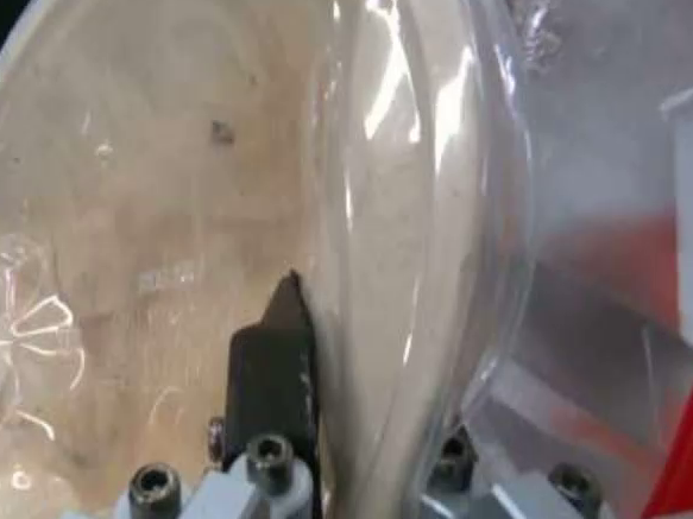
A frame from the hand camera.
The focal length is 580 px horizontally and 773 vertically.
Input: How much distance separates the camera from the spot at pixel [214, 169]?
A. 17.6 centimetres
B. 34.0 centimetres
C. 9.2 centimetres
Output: A
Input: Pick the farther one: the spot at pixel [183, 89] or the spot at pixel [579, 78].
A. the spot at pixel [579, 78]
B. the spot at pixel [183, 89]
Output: A
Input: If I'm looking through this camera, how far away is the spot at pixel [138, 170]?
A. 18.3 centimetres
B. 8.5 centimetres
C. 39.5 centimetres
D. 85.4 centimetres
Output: A
